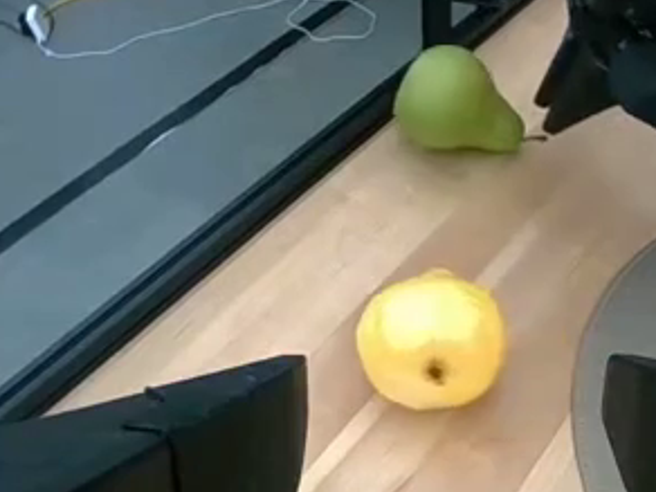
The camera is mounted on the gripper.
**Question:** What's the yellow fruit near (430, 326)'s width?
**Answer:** ~8 centimeters

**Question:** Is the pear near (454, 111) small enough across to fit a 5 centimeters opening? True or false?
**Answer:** false

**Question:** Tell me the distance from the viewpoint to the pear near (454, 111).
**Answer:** ~57 centimeters

